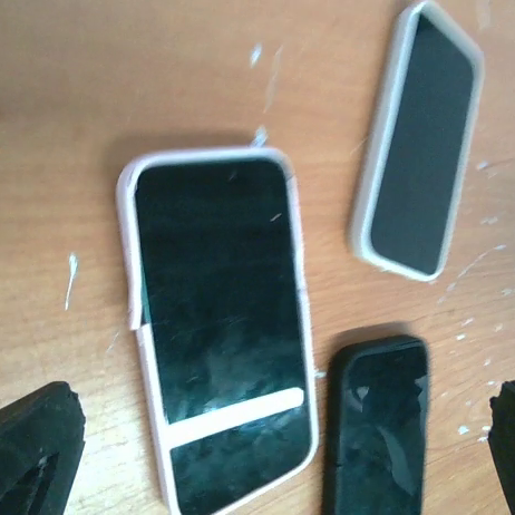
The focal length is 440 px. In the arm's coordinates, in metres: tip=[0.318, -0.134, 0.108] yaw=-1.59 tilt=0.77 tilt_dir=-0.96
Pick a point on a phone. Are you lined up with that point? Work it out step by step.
Phone: pixel (212, 236)
Spot straight below the gripper: (146, 342)
Error right in the image ≈ 0.026 m
Error up in the image ≈ 0.040 m
Image right, in the arm's axes = (cos(yaw), sin(yaw)) = (cos(-1.59), sin(-1.59)) = (-0.019, -1.000)
Image up, in the arm's axes = (-sin(yaw), cos(yaw)) = (1.000, -0.019)
Move = error right × image right + error up × image up = 0.026 × (-0.019, -1.000) + 0.040 × (1.000, -0.019) = (0.040, -0.027) m
New position = tip + move = (0.318, -0.134) + (0.040, -0.027) = (0.358, -0.161) m
Length of the move = √(0.040² + (-0.027)²) = 0.048 m
Lined up (within 0.02 m)? 0.048 ≥ 0.02, so no
